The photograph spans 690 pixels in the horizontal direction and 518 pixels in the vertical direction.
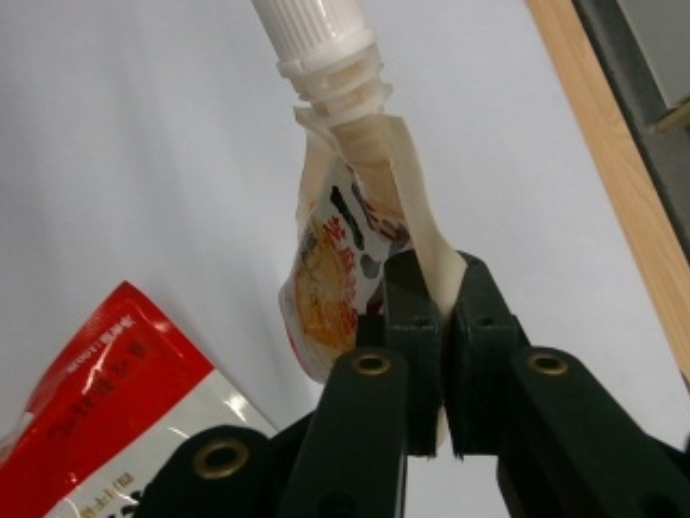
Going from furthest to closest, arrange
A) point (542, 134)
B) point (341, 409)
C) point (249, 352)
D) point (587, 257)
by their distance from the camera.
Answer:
point (542, 134) → point (587, 257) → point (249, 352) → point (341, 409)

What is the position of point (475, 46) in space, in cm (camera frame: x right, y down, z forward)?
(11.5, -18.7, 40.2)

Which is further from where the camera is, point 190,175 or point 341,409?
point 190,175

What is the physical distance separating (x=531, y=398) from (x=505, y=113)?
37.5 cm

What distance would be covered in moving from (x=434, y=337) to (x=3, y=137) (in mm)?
305

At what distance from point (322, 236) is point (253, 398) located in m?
0.17

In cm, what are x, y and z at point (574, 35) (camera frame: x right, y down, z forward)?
(24.2, -23.5, 47.0)

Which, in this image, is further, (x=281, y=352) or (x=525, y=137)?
(x=525, y=137)

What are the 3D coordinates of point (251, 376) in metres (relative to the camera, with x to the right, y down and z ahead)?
(-0.053, 0.068, 0.277)

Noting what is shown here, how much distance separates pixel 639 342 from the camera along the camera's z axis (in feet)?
1.16

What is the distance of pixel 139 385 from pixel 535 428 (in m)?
0.23

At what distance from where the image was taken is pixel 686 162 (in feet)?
4.37

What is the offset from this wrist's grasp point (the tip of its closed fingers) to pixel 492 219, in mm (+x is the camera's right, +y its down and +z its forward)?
(94, -37, 241)

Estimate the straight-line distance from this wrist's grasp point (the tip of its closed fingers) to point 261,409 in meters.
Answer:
0.19

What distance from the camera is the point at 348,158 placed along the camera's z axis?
0.303 feet

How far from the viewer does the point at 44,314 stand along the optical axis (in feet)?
0.86

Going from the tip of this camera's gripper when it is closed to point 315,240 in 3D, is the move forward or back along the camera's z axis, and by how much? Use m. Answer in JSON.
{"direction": "forward", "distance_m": 0.031}

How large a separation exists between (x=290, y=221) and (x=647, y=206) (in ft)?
1.14

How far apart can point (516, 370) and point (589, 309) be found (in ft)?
1.08

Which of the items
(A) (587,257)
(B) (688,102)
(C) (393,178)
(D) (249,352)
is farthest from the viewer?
(B) (688,102)

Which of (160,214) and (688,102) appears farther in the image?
(688,102)

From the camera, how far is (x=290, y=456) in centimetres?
6.2

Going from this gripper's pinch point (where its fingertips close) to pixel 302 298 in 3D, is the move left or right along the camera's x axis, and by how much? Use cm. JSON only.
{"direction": "left", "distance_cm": 3.4}

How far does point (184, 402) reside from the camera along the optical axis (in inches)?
10.06

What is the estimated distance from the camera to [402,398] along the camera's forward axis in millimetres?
62

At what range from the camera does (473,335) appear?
0.07m

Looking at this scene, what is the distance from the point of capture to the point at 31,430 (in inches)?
8.82
